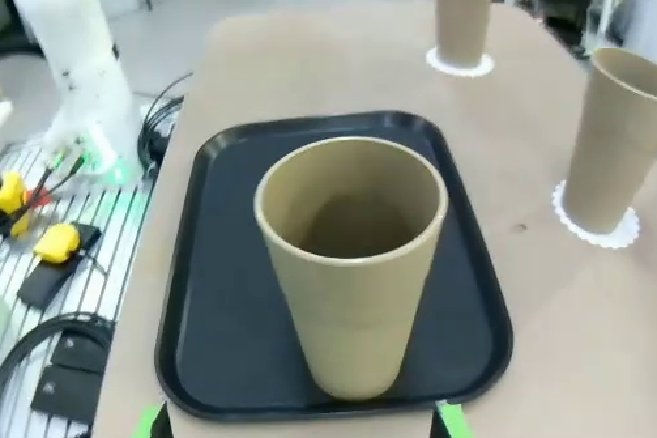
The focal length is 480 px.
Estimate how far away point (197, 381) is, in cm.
33.8
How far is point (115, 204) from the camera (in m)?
0.707
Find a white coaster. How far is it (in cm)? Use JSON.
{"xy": [626, 232], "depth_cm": 37.4}
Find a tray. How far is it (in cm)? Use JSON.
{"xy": [229, 356], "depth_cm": 34.9}
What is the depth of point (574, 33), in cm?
221.9
